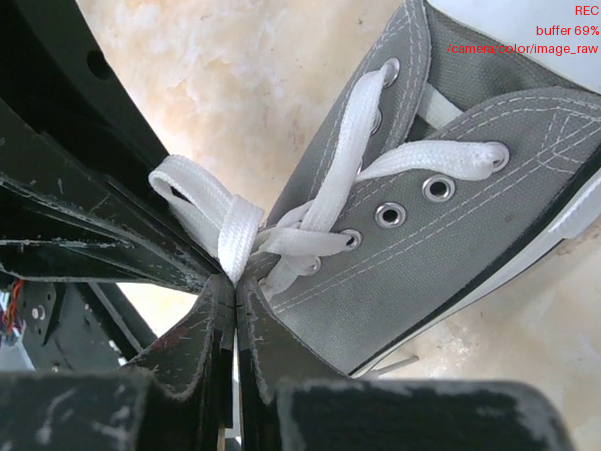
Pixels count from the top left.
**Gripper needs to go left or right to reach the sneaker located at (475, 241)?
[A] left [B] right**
[B]

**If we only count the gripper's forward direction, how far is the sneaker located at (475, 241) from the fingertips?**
0.5 cm

